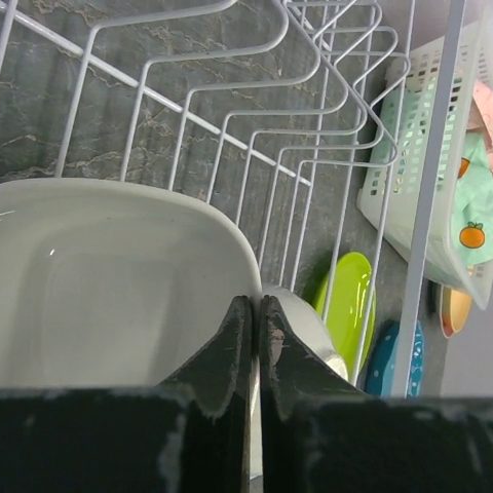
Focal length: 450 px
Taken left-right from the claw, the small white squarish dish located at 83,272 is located 6.5 cm left.
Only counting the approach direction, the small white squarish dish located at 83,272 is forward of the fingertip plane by 1.9 cm.
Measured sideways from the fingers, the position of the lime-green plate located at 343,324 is 8.8 cm right.
